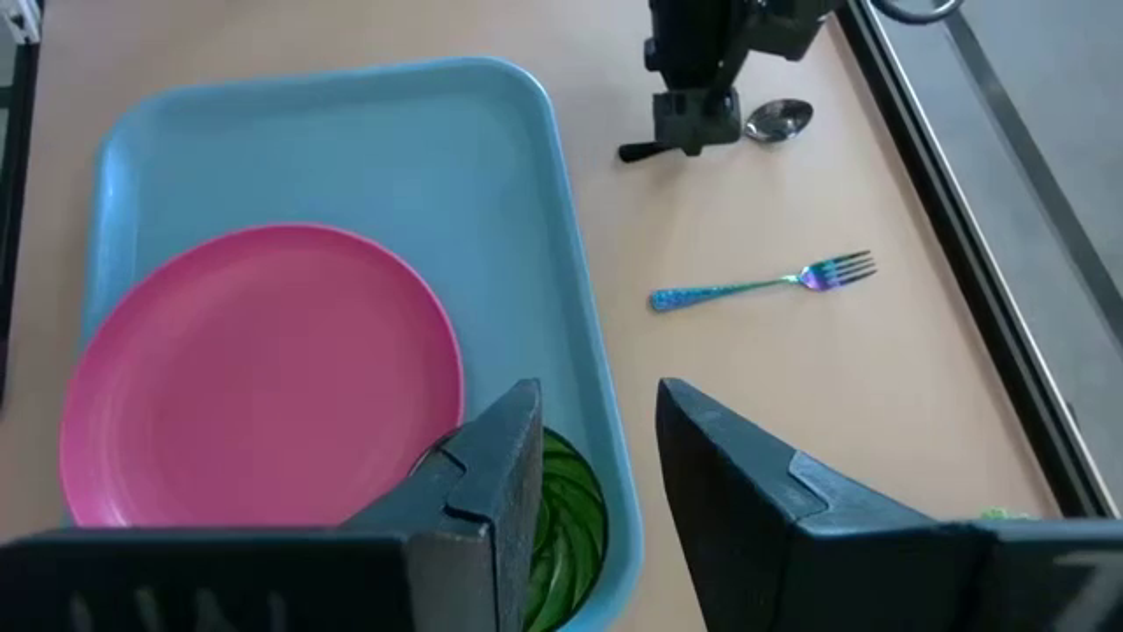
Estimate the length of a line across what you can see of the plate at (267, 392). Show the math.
Real size ≈ 24.5 cm
Edge pixels: (76, 375), (462, 375)
Apparent size = 462 − 76 = 386 px
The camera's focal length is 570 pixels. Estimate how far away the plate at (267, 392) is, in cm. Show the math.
Depth = focal length × real size / apparent size = 570 × 24.5 / 386 = 36.2 cm
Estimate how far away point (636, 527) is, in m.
0.369
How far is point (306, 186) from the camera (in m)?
0.455
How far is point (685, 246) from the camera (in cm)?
46.3
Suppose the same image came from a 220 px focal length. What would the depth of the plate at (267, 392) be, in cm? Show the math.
Depth = focal length × real size / apparent size = 220 × 24.5 / 386 = 14.0 cm
